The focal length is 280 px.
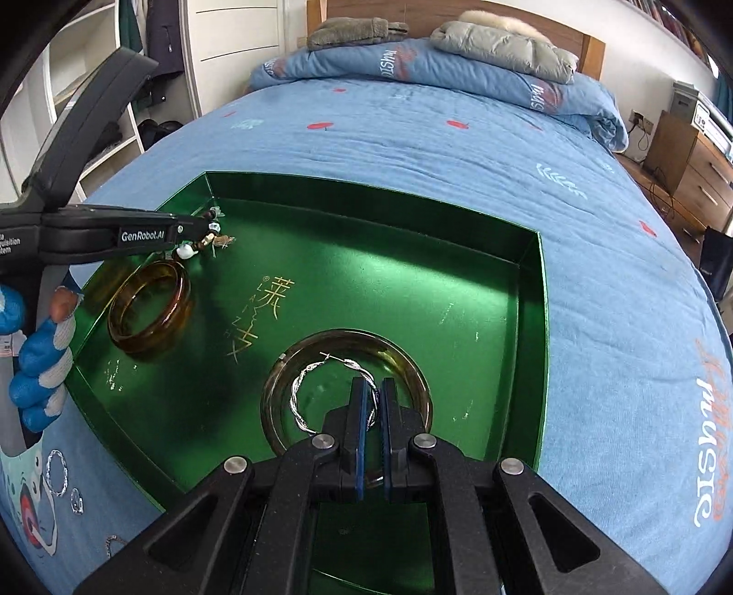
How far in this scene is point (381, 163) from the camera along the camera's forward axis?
0.948 feet

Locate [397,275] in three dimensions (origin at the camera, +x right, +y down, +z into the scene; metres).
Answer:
(0.015, -0.023, 0.176)

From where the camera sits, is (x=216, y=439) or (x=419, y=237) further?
(x=419, y=237)

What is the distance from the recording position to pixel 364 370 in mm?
134

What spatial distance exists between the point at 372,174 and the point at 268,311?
7.58 inches

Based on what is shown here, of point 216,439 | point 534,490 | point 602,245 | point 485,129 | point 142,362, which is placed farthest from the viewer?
point 485,129

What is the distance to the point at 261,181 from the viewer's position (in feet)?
0.682

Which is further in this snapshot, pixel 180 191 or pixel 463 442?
pixel 180 191

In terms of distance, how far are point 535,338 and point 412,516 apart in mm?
101

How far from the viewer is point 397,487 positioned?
0.065 metres

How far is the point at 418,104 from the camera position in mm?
516

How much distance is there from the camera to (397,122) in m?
0.401

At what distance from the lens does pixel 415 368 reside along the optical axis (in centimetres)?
12.4

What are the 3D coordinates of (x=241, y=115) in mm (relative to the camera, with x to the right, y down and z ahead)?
(-314, -469, 498)

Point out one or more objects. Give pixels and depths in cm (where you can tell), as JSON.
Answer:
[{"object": "amber bangle", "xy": [151, 314]}, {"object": "twisted silver hoop", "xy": [316, 380]}, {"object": "green tray", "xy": [532, 293], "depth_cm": 14.6}]

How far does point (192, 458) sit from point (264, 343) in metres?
0.075

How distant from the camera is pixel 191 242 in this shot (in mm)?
181

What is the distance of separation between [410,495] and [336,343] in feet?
0.272
